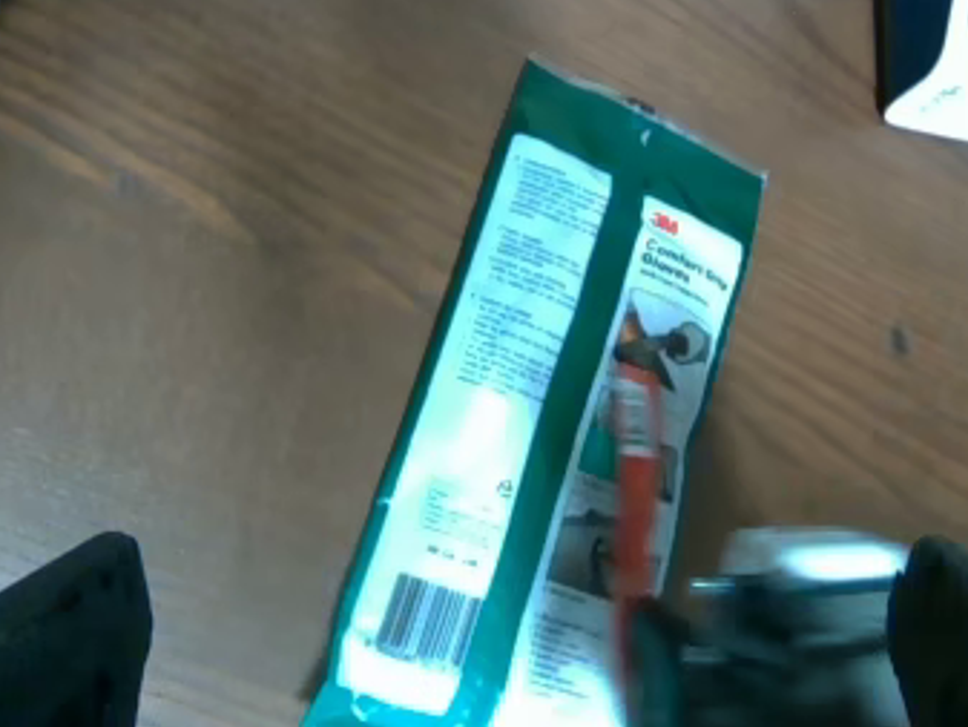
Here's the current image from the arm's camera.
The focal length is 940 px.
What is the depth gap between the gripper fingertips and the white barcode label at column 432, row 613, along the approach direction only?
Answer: 0.197 meters ahead.
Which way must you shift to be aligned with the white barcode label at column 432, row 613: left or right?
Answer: Hmm, left.
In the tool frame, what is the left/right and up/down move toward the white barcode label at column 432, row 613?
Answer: Go 0.032 meters to the left and 0.216 meters down.
